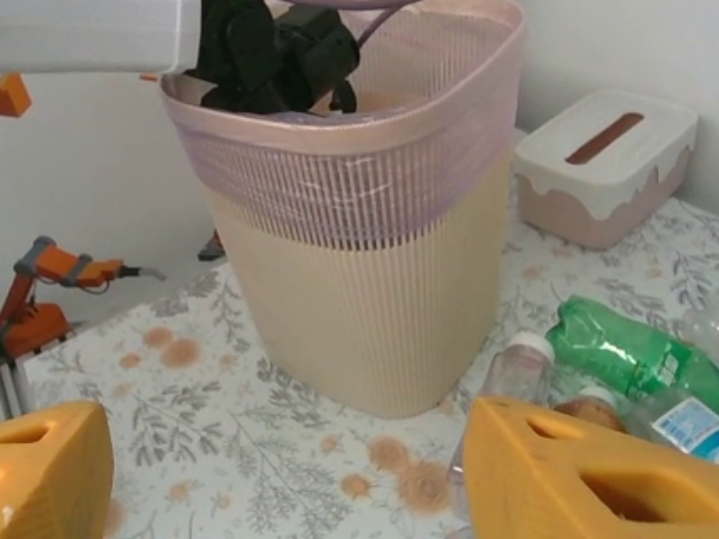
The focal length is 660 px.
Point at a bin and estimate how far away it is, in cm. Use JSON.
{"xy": [367, 277], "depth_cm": 47.3}
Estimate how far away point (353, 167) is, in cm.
40.9
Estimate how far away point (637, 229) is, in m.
0.713
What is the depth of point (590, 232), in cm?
68.5
